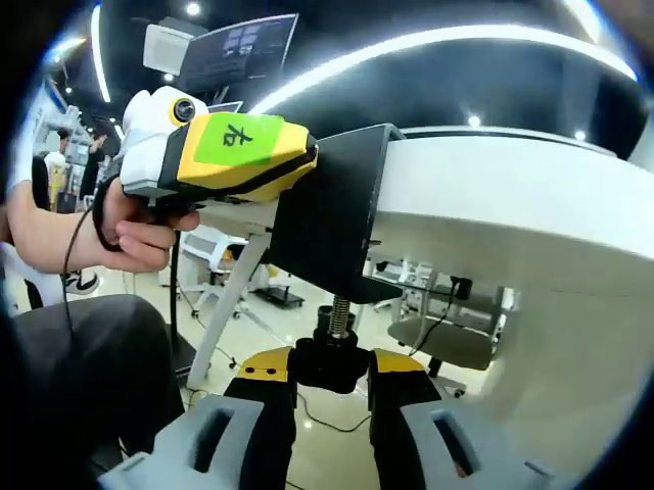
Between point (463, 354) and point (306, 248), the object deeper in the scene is point (463, 354).
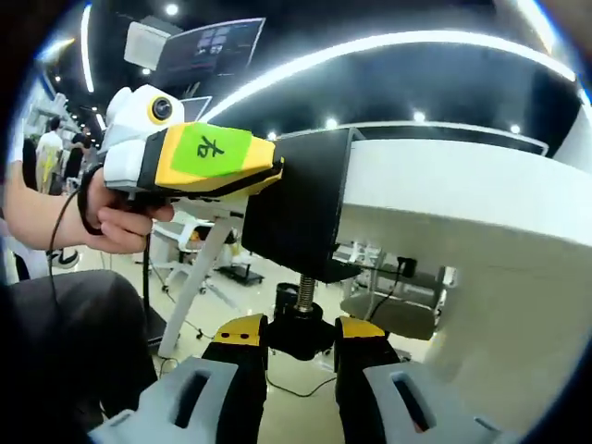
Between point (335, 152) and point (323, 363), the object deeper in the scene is point (323, 363).
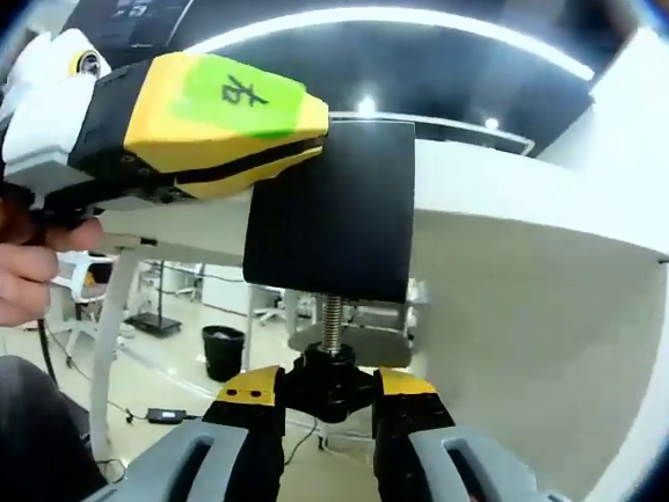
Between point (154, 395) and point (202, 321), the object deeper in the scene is point (202, 321).
